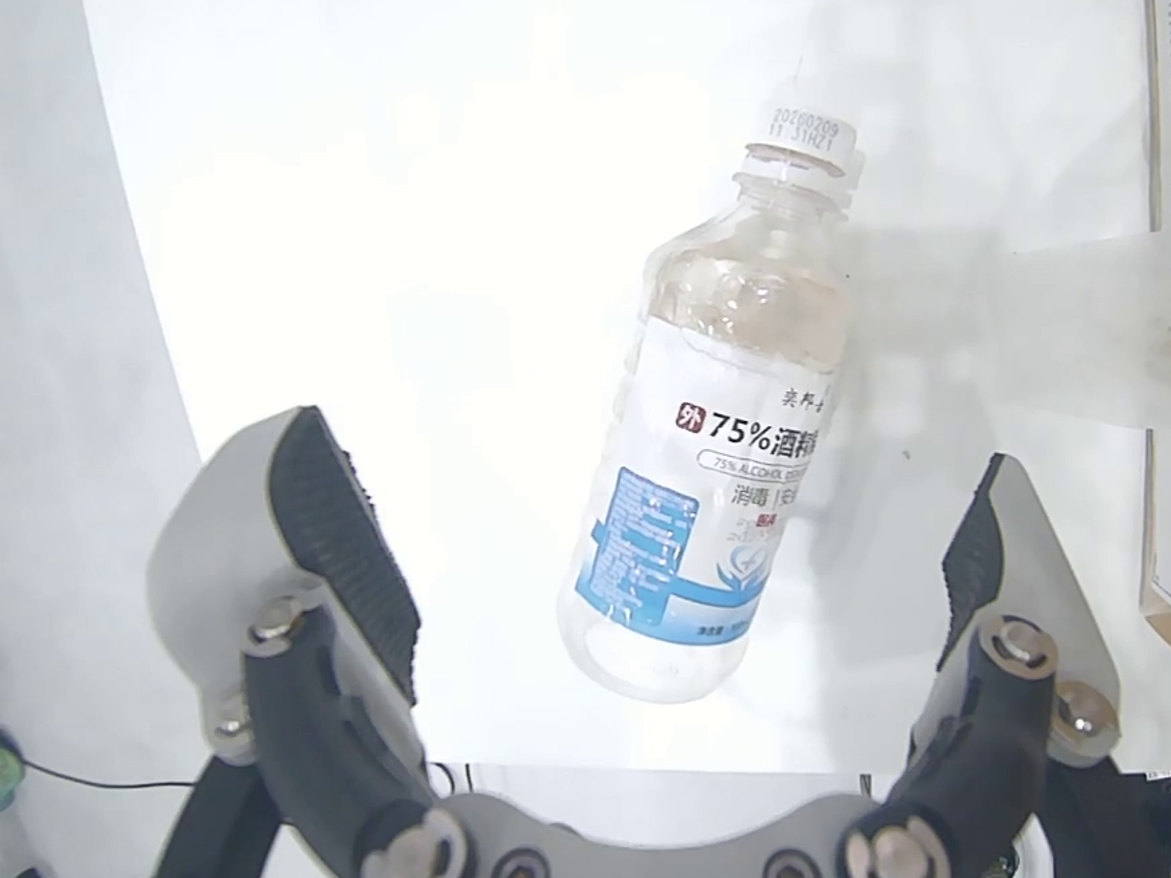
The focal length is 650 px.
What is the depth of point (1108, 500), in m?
0.221
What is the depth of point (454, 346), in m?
0.246
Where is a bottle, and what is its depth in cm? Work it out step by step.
Location: (725, 396)
Opposite edges: (644, 699), (800, 109)
Size in the image = √((800 − 644)² + (699 − 109)²) = 610 px
Real size ≈ 17.3 cm
Distance = focal length × real size ÷ size in the image = 650 × 17.3 ÷ 610 = 18.4 cm
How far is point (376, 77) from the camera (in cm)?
22.4
